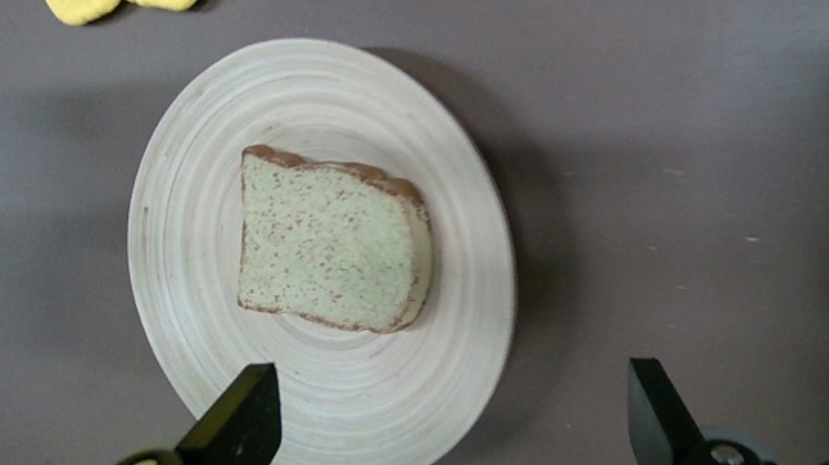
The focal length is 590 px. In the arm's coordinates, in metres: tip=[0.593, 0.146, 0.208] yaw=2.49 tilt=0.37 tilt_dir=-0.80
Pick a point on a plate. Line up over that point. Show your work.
Plate: at (375, 404)
Going straight down, the gripper lands at: (597, 231)
Error right in the picture ≈ -0.146 m
Error up in the picture ≈ -0.122 m
Picture right, in the arm's axes = (cos(yaw), sin(yaw)) = (cos(2.49), sin(2.49)) = (-0.795, 0.606)
Picture up, in the arm's axes = (-sin(yaw), cos(yaw)) = (-0.606, -0.795)
Move = error right × picture right + error up × picture up = -0.146 × (-0.795, 0.606) + (-0.122) × (-0.606, -0.795) = (0.190, 0.009) m
New position = tip + move = (0.593, 0.146) + (0.190, 0.009) = (0.783, 0.155) m
Distance to move = √(0.190² + 0.009²) = 0.190 m
Lined up to begin with (within 0.02 m)? 0.190 ≥ 0.02, so no
